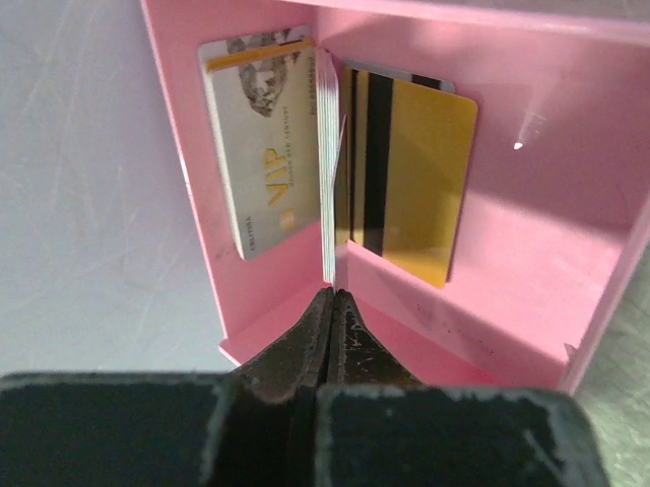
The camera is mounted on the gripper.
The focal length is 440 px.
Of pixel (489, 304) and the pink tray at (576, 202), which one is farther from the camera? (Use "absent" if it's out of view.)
Pixel (489, 304)
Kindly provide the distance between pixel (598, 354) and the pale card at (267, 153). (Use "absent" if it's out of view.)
6.1in
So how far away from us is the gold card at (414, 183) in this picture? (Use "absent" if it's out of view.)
7.3in
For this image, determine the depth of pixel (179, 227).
8.8in
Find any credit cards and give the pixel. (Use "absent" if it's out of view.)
(327, 162)
